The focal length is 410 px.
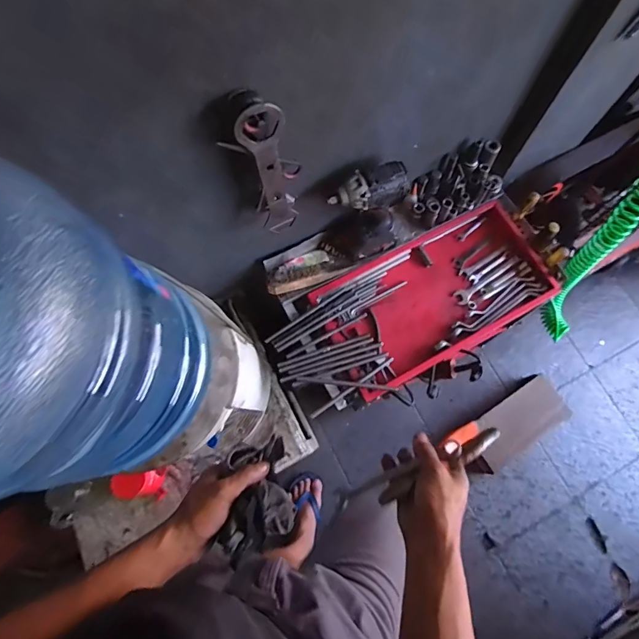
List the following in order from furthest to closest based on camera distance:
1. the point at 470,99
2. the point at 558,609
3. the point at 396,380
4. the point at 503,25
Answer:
the point at 558,609 → the point at 396,380 → the point at 470,99 → the point at 503,25

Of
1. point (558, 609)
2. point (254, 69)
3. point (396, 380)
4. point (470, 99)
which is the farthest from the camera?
point (558, 609)

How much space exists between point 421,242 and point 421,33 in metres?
0.443

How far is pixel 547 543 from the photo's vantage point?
3.858 feet

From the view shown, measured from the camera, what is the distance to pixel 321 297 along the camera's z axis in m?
0.859

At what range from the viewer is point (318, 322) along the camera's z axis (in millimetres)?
832

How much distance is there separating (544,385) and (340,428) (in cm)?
62.4

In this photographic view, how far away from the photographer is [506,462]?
1219 millimetres

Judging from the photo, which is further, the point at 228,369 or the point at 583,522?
the point at 583,522

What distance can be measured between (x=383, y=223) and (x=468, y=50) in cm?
32.9

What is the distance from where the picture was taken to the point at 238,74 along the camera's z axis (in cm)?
42.6

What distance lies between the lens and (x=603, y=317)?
1.375 m

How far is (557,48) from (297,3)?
50.0 cm

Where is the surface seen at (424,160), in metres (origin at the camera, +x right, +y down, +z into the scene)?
(0.209, -0.318, 0.786)

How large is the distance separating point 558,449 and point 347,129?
3.860 ft

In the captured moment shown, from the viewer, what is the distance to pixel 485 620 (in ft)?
3.716

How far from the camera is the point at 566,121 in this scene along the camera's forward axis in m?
0.807

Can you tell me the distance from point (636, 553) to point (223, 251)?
1.417 meters

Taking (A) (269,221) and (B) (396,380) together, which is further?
(B) (396,380)

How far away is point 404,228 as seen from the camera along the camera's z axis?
2.955 feet

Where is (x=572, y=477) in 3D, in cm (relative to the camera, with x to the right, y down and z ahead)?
(77.3, 47.9, 122.0)

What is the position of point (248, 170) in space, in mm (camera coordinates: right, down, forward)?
(-99, -213, 577)

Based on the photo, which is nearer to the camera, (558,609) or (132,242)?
(132,242)
